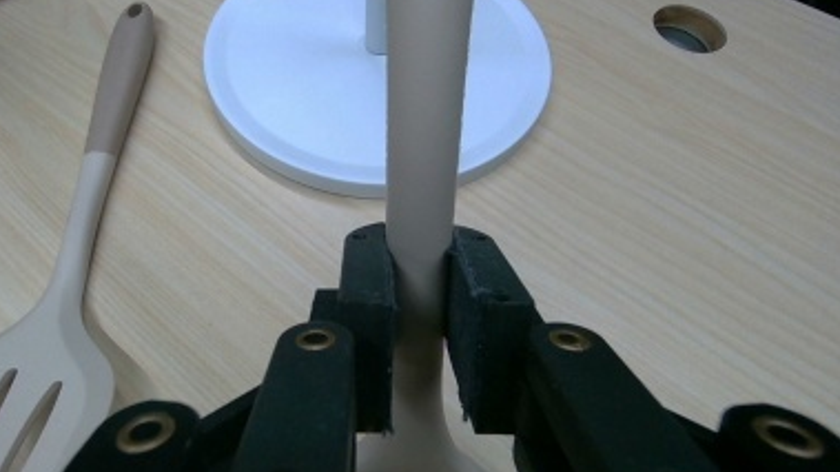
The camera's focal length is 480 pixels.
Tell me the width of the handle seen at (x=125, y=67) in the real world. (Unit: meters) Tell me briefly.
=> roughly 0.024 m
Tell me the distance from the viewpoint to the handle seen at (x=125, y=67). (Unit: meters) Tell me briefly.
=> It's about 0.271 m away.
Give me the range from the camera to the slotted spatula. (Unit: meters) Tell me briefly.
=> Roughly 0.189 m from the viewpoint.
